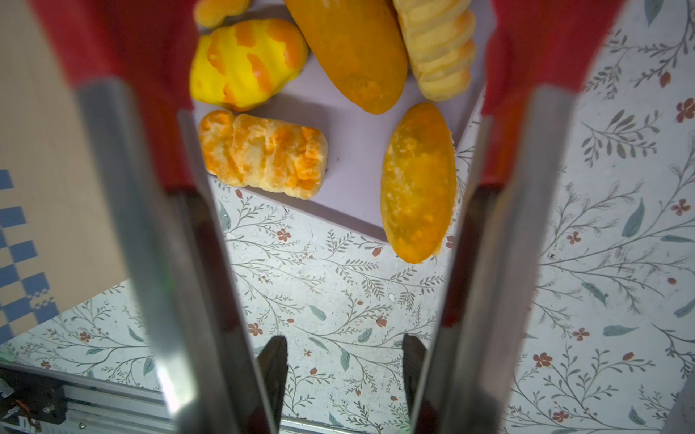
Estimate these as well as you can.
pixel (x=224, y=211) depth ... 27 cm
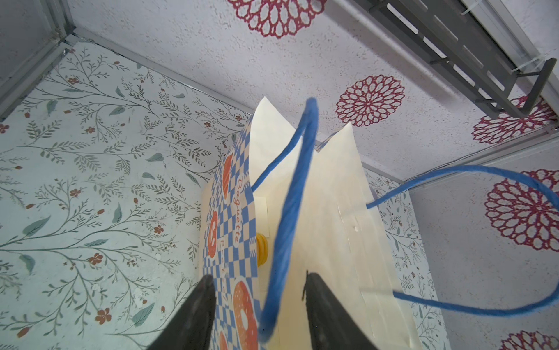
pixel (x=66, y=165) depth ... 33 cm
